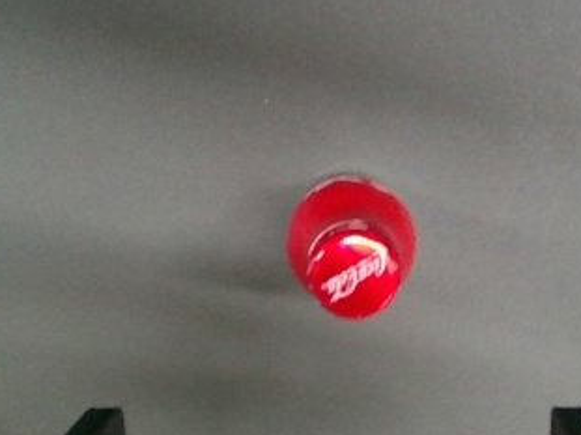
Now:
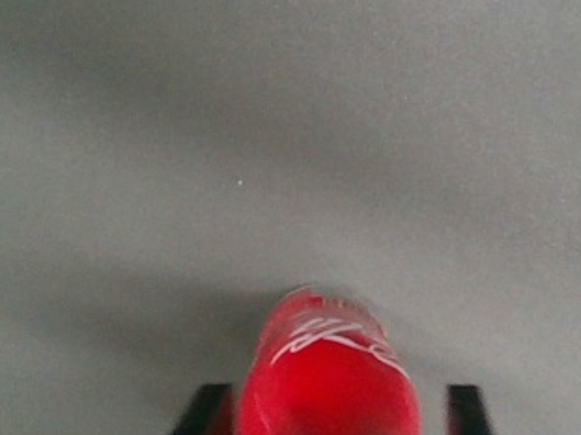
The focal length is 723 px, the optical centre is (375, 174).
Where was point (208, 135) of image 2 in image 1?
[236, 67]
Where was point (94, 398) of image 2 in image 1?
[180, 281]
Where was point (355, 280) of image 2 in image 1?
[368, 165]
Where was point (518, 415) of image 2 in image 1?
[512, 255]
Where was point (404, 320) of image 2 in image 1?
[411, 191]
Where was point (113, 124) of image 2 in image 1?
[162, 69]
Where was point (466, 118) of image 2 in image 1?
[438, 25]
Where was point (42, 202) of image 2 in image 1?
[117, 137]
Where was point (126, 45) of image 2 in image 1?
[162, 6]
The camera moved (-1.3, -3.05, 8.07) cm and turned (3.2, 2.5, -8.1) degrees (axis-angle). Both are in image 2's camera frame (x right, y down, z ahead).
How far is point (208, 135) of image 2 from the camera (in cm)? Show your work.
Match in image 1: (236, 67)
Lens distortion: small
Corrected for the turn = (236, 67) rotated by (-3.2, -2.5, 8.1) degrees = (218, 86)
Parallax in y = 86 - 135 = -49 px
Pixels from centre = 86 - 174 = -88 px
Depth = (focal length * move down - pixels from centre * move ahead) / parallax = (723 * (-3.05) - (-88) * 8.07) / (-49) = (-2205.15 - (-710.16)) / (-49) = -1494.99 / (-49) = 30.5 cm
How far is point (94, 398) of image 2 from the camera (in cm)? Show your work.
Match in image 1: (180, 281)
Lens distortion: small
Corrected for the turn = (180, 281) rotated by (-3.2, -2.5, 8.1) degrees = (128, 293)
Parallax in y = 293 - 398 = -105 px
Pixels from centre = 293 - 174 = 119 px
Depth = (focal length * move down - pixels from centre * move ahead) / parallax = (723 * (-3.05) - 119 * 8.07) / (-105) = (-2205.15 - 960.33) / (-105) = -3165.48 / (-105) = 30.1 cm
